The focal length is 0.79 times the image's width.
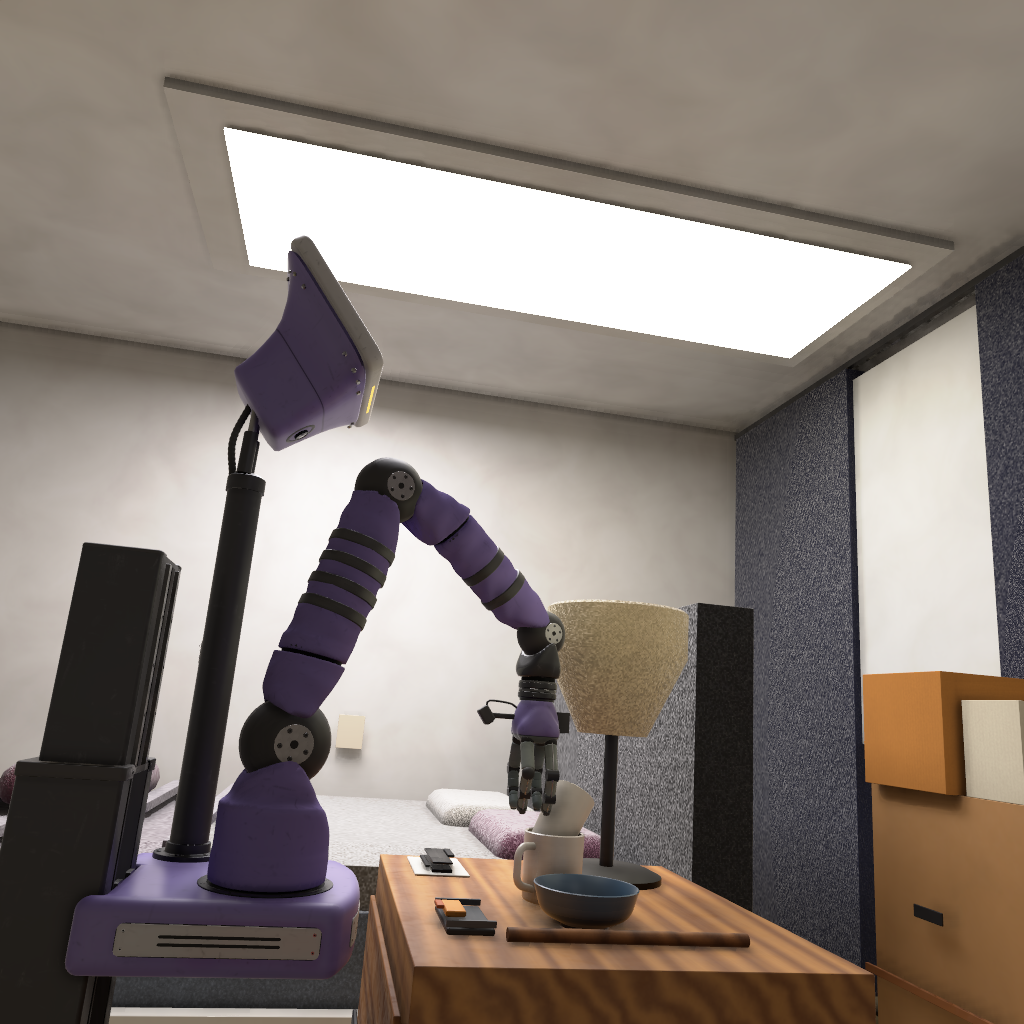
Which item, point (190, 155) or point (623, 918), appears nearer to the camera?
point (623, 918)

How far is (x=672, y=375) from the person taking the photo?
393.2 cm

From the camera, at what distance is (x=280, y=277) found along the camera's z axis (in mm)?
3226

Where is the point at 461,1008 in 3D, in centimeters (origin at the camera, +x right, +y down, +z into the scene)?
(-5.3, 51.9, 85.2)

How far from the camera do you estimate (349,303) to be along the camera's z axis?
1.214 metres

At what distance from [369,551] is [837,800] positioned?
9.032 ft

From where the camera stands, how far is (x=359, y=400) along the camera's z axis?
1.322m

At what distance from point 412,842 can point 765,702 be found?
2058mm

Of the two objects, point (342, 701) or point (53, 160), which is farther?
point (342, 701)

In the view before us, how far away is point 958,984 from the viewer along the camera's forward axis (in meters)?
1.943

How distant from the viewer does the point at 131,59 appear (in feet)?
7.240

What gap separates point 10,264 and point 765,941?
12.065ft

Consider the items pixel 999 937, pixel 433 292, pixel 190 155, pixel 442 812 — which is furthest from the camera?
pixel 433 292

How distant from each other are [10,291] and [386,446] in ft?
5.873

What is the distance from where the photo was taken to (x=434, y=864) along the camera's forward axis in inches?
53.45

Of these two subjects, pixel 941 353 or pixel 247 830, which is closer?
pixel 247 830

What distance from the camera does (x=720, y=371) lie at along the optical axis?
384.8 cm

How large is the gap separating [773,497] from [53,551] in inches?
133.37

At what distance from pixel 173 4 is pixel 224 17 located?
0.397 feet

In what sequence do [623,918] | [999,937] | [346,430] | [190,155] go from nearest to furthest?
[623,918] < [999,937] < [190,155] < [346,430]

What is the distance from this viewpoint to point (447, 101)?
2270 millimetres

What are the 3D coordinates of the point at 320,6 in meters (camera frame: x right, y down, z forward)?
(-0.468, -1.235, 1.991)

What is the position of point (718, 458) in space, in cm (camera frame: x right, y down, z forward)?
(115.5, -29.9, 455.8)
